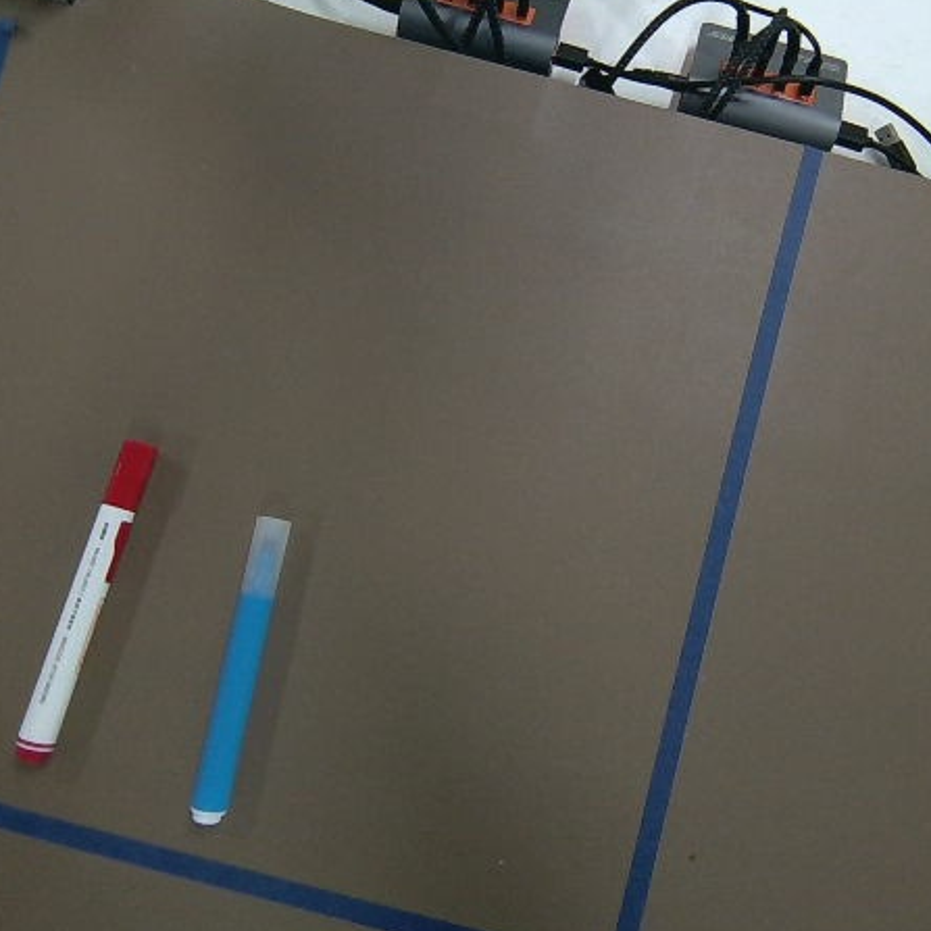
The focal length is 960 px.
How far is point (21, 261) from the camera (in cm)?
45.6
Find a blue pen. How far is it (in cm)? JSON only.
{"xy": [215, 782], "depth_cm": 41.2}
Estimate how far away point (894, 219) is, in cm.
48.2
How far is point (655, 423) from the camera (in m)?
0.459
